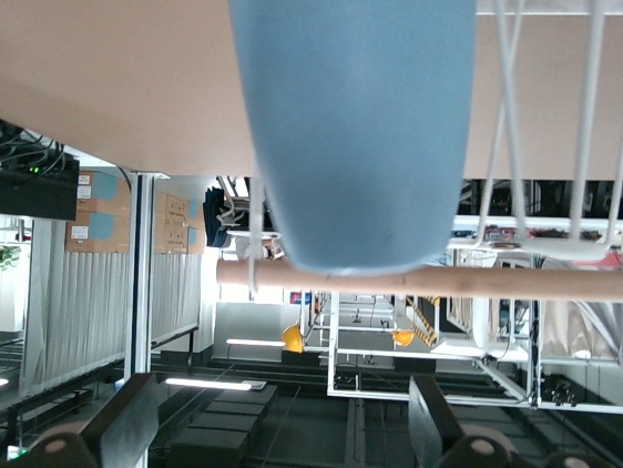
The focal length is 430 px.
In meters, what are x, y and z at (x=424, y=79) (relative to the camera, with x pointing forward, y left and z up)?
(0.136, -0.036, 0.049)

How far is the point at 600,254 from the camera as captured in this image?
0.165 m

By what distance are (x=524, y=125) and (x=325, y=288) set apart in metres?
0.433

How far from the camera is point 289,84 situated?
136 mm

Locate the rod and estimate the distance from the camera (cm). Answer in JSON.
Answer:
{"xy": [507, 281], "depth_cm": 17.8}

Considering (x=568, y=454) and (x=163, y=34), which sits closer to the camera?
(x=568, y=454)

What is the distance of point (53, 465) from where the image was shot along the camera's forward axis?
0.096 m

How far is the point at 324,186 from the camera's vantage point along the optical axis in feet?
0.466

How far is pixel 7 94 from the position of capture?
463 millimetres

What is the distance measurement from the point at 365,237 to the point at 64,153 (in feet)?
2.659

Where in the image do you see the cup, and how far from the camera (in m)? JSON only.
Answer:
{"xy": [351, 112], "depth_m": 0.133}

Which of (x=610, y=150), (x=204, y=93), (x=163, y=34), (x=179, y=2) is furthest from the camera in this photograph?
(x=610, y=150)

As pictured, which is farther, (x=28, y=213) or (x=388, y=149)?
(x=28, y=213)

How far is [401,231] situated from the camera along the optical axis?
0.144 metres

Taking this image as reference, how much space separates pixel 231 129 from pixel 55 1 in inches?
11.22

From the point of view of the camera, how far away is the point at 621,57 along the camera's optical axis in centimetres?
33.5

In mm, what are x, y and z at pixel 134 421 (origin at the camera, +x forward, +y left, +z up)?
(130, 54, -58)

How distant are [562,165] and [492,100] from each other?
0.357 meters

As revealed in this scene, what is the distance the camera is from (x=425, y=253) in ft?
0.492
